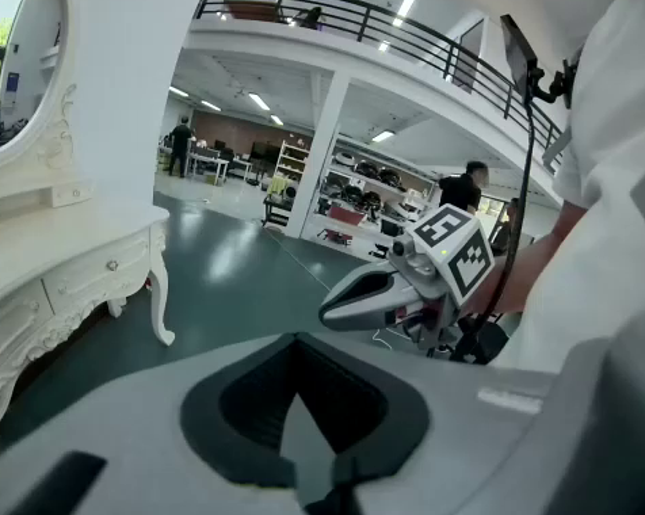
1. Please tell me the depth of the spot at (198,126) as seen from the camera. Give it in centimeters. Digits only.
453.4
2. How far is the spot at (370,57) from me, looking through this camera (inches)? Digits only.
77.7
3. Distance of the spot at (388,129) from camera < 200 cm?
No
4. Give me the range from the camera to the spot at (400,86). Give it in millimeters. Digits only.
2215
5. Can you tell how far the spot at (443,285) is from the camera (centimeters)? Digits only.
19.3
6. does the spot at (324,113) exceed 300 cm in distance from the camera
No
